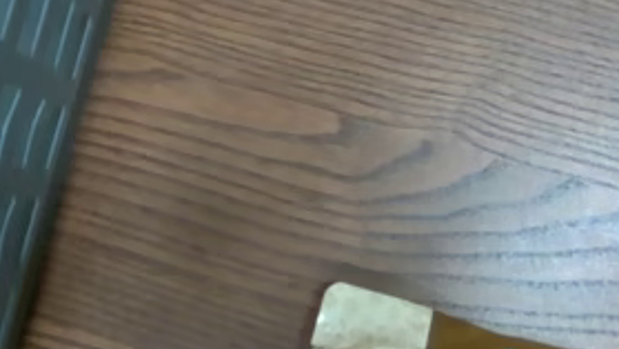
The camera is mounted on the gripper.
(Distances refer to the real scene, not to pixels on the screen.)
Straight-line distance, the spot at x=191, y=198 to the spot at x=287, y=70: 7.0 centimetres.
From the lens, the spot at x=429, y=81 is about 30.6 centimetres away.
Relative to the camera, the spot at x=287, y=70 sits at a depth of 31.3 centimetres.
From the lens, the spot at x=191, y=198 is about 31.4 centimetres away.
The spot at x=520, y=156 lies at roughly 30.0 centimetres from the camera.
